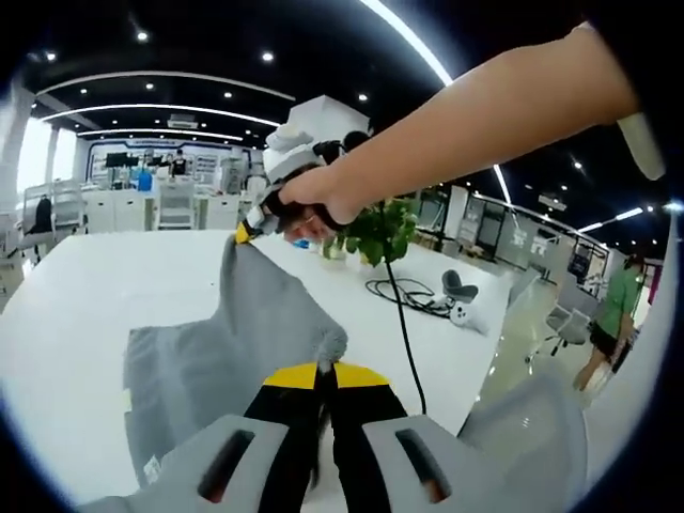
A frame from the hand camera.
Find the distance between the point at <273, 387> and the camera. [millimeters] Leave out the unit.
81
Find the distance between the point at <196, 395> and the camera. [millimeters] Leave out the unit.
221
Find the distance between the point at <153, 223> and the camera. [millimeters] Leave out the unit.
2016
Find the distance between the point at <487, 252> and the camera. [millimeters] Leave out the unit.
5770
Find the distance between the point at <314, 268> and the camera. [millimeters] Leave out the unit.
804
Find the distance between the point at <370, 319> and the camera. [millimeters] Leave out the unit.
546
